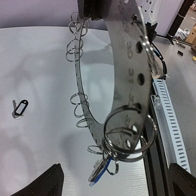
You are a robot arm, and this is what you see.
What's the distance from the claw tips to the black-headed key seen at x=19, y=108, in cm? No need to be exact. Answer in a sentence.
Distance from the claw tips to the black-headed key seen at x=19, y=108 is estimated at 30 cm.
